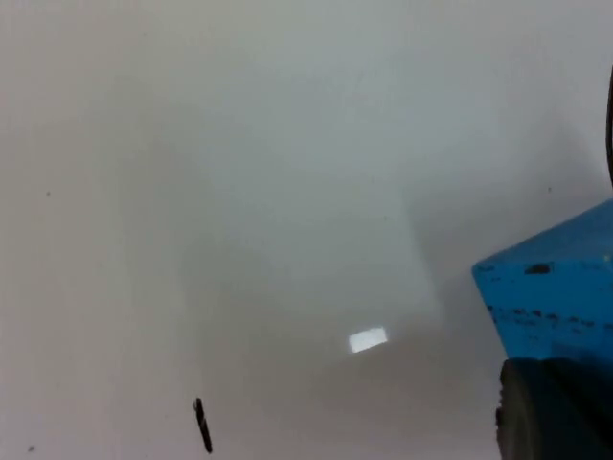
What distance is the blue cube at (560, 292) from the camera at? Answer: 11.2 cm
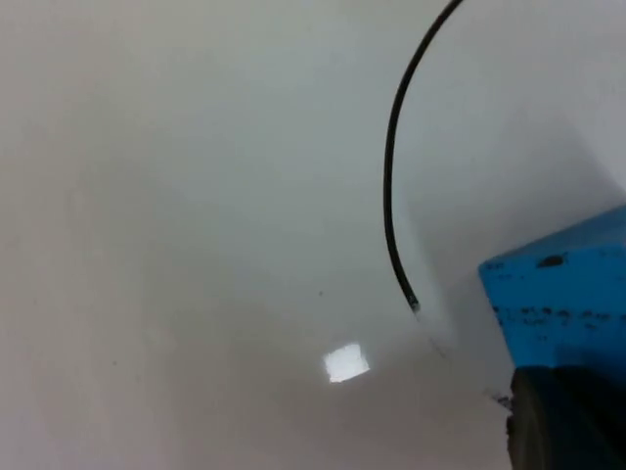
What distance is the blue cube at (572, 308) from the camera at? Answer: 11.5 cm
